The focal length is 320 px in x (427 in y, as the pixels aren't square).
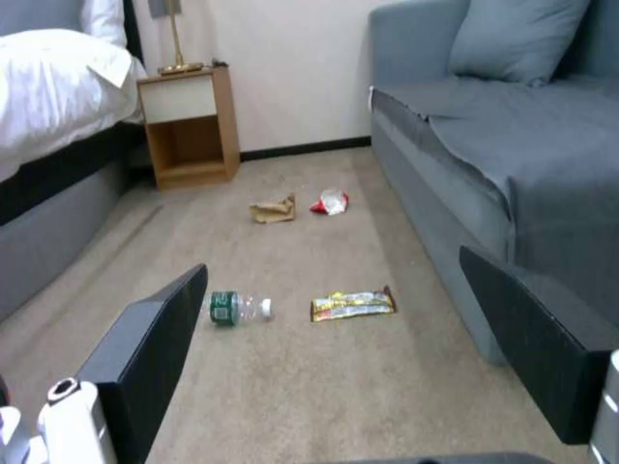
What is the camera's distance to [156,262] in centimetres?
109.6

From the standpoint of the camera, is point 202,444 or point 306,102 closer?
point 202,444

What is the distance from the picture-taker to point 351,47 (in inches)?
71.35

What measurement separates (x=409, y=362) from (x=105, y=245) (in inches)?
46.44

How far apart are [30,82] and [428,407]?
132.3 cm

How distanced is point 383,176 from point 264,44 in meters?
0.91

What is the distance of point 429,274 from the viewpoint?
0.86 m

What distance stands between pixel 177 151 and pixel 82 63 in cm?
69.0

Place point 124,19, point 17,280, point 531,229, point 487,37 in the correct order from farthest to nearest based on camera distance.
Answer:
point 124,19
point 487,37
point 17,280
point 531,229

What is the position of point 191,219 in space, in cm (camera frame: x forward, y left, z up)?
(136.4, 50.6, 3.0)

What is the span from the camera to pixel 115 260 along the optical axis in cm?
113.6

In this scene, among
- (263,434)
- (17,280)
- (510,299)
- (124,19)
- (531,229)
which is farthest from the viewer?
(124,19)

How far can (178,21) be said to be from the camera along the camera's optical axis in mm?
1779

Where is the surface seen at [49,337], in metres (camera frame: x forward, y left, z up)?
(0.829, 0.680, -0.214)

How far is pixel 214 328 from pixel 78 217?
2.683 ft

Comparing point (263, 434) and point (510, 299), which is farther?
point (263, 434)

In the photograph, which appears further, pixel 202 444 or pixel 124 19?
pixel 124 19

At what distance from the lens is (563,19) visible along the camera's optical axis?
1020 mm

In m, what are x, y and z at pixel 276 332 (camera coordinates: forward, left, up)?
(0.751, 0.077, -0.184)

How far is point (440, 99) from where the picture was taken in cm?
101.6

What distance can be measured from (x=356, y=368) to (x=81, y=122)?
4.002ft

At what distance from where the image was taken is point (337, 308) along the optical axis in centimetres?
78.8

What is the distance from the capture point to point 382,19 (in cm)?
163.4
